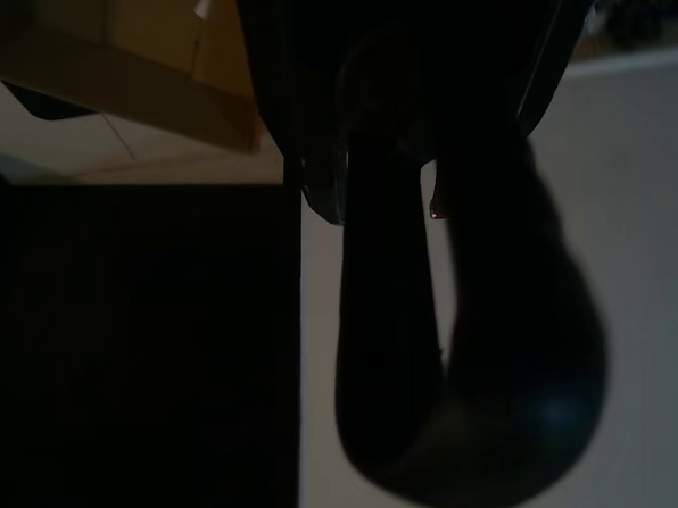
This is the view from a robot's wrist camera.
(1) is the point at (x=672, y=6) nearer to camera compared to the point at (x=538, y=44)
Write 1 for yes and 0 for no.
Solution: 0
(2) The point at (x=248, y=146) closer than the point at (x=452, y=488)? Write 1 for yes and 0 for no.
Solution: 0
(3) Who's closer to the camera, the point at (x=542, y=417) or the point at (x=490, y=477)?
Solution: The point at (x=542, y=417)
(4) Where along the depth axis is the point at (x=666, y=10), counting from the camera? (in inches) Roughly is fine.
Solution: 21 inches
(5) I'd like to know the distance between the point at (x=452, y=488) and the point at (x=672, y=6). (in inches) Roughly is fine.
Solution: 27 inches
